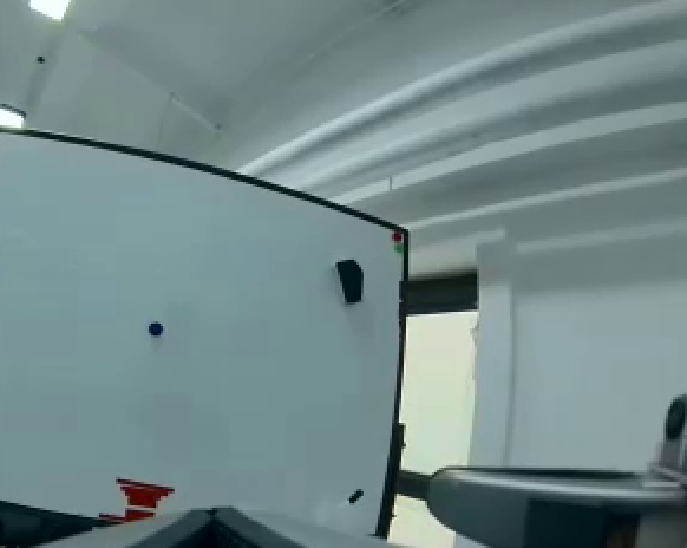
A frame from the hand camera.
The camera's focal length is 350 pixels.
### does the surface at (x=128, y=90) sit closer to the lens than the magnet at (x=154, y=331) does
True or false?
false

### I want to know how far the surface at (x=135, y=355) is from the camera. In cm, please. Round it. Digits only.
66

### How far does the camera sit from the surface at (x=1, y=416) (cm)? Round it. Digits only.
45

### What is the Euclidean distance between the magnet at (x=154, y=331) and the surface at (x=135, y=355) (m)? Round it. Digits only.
0.07

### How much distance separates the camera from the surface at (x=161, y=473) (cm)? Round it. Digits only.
62

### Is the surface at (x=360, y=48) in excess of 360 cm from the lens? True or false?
false

